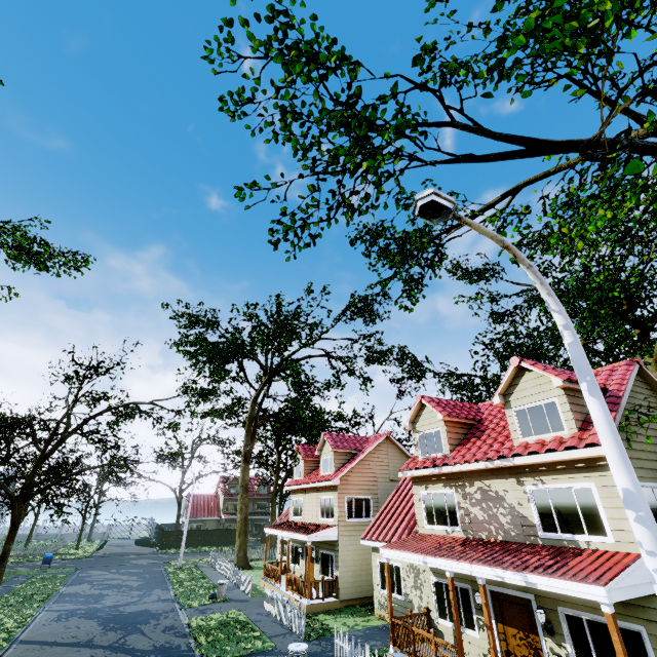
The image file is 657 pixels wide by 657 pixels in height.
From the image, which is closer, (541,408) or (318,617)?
(541,408)

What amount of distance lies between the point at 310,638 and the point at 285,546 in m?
14.8

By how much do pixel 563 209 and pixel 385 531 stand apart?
16212mm

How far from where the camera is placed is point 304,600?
1802 centimetres

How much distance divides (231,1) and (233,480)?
6054 centimetres

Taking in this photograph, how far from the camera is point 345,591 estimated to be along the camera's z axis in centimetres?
1828

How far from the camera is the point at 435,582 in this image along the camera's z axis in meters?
12.8

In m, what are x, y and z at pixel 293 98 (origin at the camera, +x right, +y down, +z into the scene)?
(-0.51, -3.29, 4.69)

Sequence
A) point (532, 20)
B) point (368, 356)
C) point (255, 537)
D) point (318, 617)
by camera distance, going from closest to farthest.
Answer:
point (532, 20) < point (318, 617) < point (368, 356) < point (255, 537)

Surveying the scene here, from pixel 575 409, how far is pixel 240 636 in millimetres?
16245

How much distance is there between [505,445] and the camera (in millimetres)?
11398

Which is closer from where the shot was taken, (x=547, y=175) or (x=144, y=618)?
(x=547, y=175)

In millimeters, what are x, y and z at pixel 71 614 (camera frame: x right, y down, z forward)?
(-13932, 15489, 17797)

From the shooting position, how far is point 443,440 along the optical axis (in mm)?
13859

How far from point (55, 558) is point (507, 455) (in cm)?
4888

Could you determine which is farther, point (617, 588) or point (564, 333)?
point (617, 588)

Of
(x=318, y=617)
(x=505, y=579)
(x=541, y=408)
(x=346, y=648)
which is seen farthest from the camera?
(x=318, y=617)

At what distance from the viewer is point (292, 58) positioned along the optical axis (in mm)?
6094

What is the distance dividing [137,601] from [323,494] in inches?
510

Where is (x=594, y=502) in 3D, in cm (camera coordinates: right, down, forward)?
(721, 471, 889)

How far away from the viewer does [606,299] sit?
20.9 m

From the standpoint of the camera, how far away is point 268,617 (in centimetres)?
1683

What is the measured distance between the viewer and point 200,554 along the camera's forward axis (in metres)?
39.3
